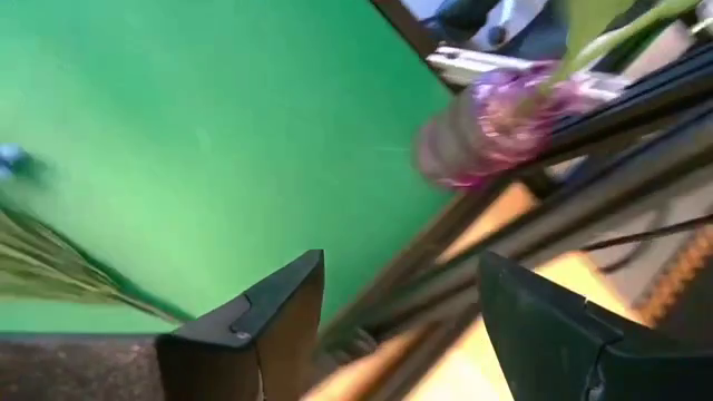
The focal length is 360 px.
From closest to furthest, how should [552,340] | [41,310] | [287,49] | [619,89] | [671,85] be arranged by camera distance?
1. [552,340]
2. [671,85]
3. [619,89]
4. [41,310]
5. [287,49]

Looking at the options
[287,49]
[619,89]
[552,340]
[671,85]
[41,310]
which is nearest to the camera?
[552,340]

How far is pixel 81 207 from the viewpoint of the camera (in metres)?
0.254

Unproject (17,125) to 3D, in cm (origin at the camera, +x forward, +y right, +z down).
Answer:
(25.2, -24.1, -5.6)

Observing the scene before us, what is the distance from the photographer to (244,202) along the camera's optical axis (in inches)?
11.02

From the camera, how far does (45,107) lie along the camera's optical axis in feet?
0.843

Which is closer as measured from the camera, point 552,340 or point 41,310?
point 552,340

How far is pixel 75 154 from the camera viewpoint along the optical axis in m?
0.257

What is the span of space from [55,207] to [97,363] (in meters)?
0.285

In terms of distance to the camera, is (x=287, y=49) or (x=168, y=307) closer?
(x=168, y=307)

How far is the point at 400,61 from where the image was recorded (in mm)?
327

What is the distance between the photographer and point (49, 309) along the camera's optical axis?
242 mm

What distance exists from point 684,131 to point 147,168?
1.012 feet

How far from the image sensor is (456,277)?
0.182 meters

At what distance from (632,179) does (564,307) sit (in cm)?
10.4

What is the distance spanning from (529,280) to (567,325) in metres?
0.019

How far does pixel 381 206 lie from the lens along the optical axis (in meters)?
0.305

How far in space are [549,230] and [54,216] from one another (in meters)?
0.311

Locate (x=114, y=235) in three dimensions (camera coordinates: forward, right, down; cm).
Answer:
(25.7, -17.6, 2.2)

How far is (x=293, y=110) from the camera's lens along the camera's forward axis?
0.978 feet

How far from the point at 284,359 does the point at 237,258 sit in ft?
0.714

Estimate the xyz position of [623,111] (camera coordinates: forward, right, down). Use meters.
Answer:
(0.173, 0.127, -0.045)
